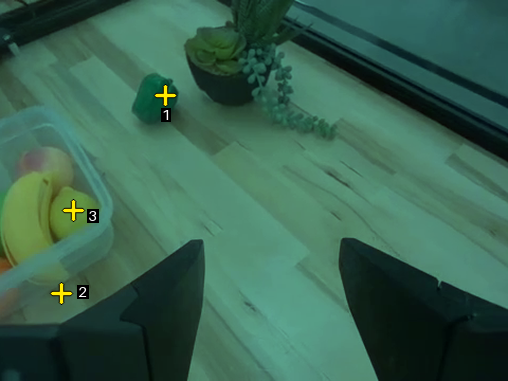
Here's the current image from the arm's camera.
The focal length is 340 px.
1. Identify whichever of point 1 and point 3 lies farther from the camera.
point 1
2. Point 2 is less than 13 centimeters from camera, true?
no
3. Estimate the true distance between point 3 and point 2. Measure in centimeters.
7.3 centimeters
